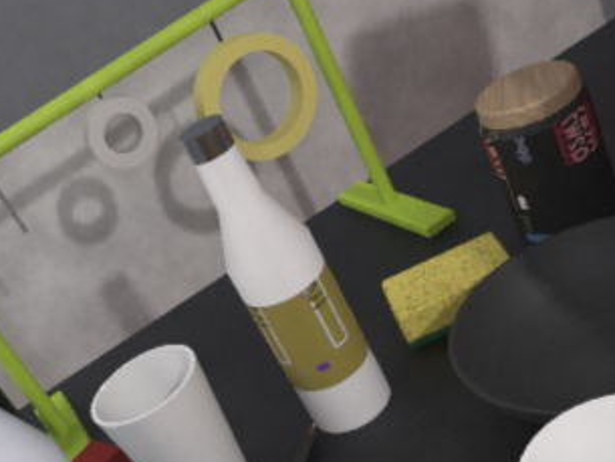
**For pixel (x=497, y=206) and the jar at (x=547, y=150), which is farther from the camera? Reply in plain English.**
Of pixel (x=497, y=206) and the jar at (x=547, y=150), the one with the larger depth is pixel (x=497, y=206).

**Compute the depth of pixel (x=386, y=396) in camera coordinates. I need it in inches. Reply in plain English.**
From the viewpoint of this photo, pixel (x=386, y=396) is 25.0 inches away.

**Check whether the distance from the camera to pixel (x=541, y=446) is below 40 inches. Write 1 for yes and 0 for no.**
1

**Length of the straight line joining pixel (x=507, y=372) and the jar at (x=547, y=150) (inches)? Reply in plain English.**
The 3D distance between pixel (x=507, y=372) and the jar at (x=547, y=150) comes to 6.9 inches.

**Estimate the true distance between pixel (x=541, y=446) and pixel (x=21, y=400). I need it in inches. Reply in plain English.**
A straight line from pixel (x=541, y=446) to pixel (x=21, y=400) would be 28.3 inches long.

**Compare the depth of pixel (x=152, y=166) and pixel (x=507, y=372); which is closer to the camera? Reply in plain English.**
From the camera's viewpoint, the closer of pixel (x=152, y=166) and pixel (x=507, y=372) is pixel (x=507, y=372).

